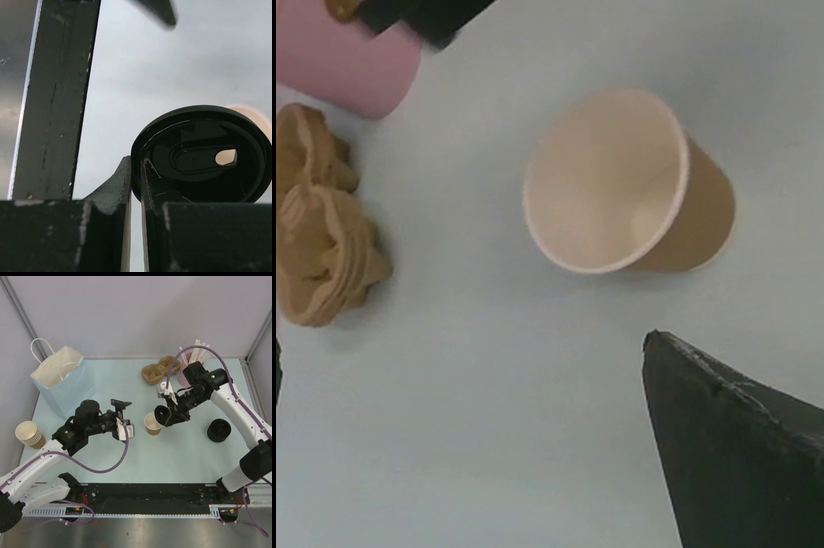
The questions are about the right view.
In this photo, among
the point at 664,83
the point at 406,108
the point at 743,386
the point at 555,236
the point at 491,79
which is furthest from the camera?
the point at 406,108

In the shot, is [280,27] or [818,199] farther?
[280,27]

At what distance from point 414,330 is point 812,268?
0.295m

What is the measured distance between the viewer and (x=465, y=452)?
0.440 metres

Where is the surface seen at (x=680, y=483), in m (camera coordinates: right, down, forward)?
(0.026, 0.043, 0.131)

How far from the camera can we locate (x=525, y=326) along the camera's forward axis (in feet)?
1.395

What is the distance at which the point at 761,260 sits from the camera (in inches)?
13.27

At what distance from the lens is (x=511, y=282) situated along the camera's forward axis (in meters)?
0.438

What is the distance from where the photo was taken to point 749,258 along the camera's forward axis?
1.117ft

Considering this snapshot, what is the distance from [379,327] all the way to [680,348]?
0.424 metres

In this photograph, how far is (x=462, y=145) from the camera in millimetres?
490

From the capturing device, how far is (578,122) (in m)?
0.318

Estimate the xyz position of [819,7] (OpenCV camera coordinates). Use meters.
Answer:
(0.136, -0.136, 0.338)

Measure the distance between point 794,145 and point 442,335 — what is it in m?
0.272

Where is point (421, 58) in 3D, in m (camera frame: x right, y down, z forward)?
(-0.113, -0.189, 0.540)

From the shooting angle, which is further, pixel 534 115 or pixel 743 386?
pixel 534 115

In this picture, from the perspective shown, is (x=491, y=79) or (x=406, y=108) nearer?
(x=491, y=79)

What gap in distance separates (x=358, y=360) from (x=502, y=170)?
0.704 ft

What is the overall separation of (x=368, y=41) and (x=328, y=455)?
14.26 inches

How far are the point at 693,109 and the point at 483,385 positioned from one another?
22.6cm

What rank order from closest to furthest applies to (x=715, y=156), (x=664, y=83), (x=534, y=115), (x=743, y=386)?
(x=743, y=386) < (x=715, y=156) < (x=664, y=83) < (x=534, y=115)

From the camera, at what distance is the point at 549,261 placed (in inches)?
16.56

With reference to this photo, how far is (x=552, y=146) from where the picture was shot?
1.061 ft
